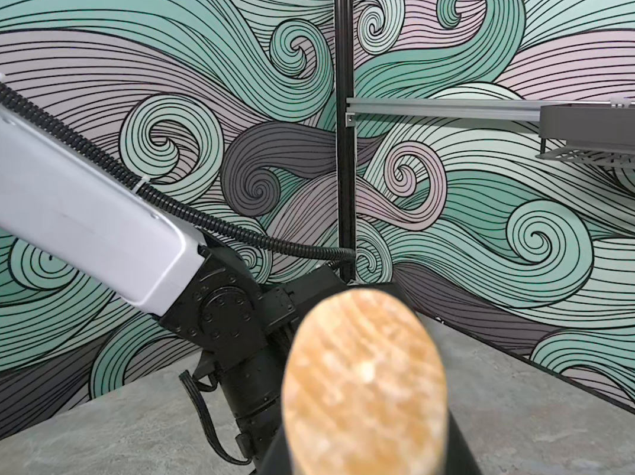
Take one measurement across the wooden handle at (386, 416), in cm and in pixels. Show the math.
Physical span ≈ 2.7 cm
Opposite edges: (283, 416), (447, 416)
Span in pixels = 447 − 283 = 164 px
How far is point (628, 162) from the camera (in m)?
0.45
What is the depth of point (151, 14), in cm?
62.1
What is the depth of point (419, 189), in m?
0.82
